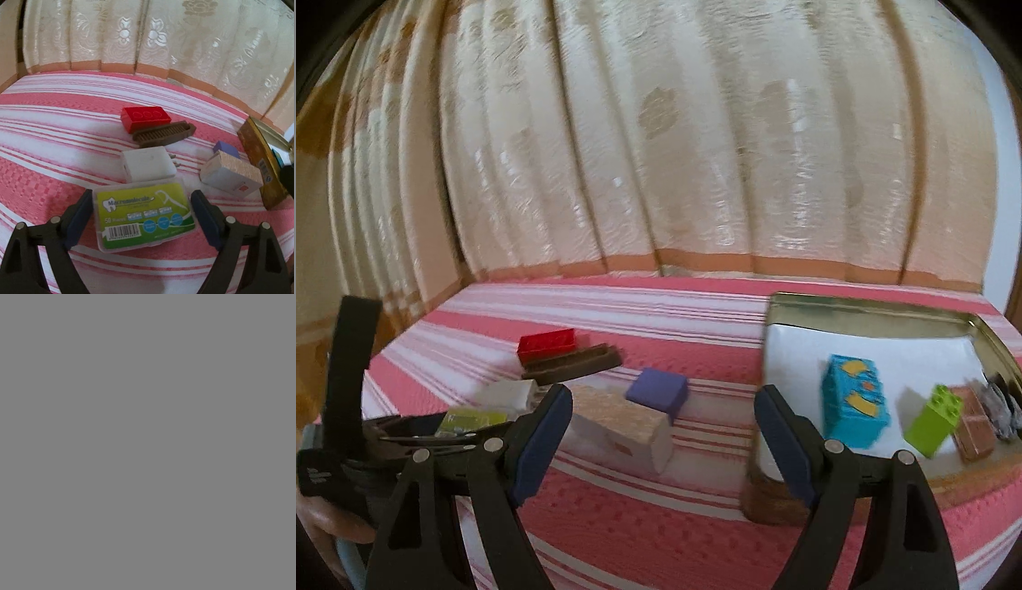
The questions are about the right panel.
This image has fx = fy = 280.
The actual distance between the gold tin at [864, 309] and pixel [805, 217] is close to 7.1 in.
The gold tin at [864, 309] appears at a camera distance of 9.1 in.
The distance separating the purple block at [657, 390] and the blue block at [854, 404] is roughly 5.6 in.
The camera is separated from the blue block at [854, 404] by 5.5 in.
